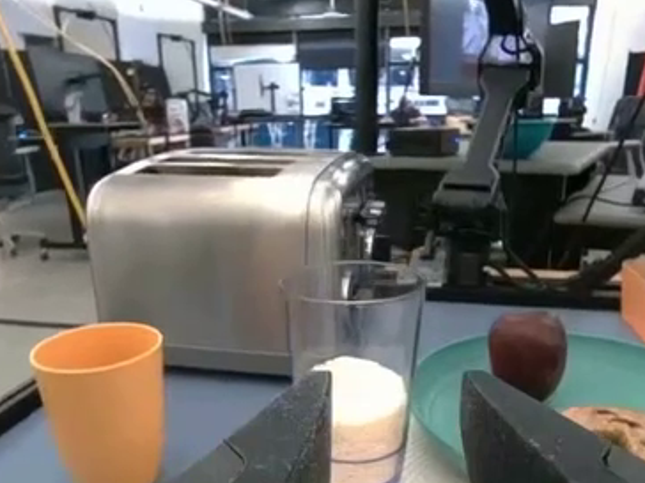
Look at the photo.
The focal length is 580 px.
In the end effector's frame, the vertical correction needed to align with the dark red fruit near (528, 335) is 12.3 centimeters down.
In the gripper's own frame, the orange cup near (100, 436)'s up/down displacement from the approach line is 14.5 centimeters down.
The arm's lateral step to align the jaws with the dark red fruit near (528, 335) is 13.4 centimeters to the right.
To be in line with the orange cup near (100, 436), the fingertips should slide 16.8 centimeters to the left.
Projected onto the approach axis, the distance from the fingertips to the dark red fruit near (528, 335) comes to 33.0 centimeters.
